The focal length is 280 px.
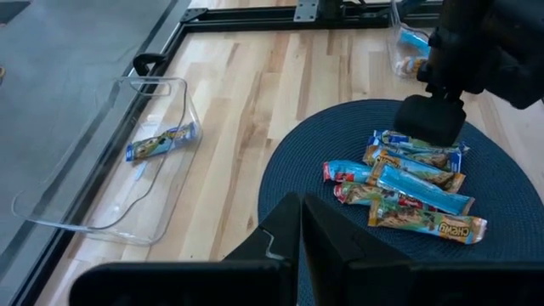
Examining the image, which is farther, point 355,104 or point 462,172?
point 355,104

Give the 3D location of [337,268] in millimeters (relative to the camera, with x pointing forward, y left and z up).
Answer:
(63, -14, -26)

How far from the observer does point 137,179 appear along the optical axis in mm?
466

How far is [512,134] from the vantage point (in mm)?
425

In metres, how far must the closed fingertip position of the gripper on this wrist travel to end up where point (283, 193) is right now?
0.308

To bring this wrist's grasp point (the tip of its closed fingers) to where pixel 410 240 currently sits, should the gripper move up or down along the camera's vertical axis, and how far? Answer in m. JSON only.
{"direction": "down", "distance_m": 0.090}

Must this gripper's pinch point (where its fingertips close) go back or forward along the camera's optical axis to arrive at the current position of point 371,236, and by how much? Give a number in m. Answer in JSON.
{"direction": "back", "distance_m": 0.040}

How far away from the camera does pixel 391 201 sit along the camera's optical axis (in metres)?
0.367

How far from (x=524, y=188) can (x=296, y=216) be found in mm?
444

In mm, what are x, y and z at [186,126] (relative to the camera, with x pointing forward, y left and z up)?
(487, 155, 52)

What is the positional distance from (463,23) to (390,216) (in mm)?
230

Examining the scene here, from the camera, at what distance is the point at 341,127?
18.52 inches

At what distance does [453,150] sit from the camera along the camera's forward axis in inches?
15.70

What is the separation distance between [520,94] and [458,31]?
0.094m

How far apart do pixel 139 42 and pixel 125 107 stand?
211.6 centimetres

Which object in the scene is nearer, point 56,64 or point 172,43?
point 172,43

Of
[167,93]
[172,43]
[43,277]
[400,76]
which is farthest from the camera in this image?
[172,43]

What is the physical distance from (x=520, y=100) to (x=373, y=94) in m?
0.250

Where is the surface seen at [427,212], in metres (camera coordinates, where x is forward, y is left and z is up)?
(0.350, -0.195, -0.072)

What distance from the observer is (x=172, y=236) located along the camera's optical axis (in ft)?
1.323

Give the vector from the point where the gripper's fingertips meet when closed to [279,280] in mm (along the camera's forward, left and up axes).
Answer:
(-75, 9, 3)

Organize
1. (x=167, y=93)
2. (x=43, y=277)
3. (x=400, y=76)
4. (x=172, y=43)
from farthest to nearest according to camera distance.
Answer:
(x=172, y=43)
(x=167, y=93)
(x=400, y=76)
(x=43, y=277)

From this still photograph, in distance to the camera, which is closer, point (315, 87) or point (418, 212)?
point (418, 212)

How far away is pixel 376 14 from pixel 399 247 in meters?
0.513

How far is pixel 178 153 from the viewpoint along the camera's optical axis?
1.601 ft

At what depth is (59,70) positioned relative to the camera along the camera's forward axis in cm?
223.6

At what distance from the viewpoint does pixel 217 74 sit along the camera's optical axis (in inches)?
23.55
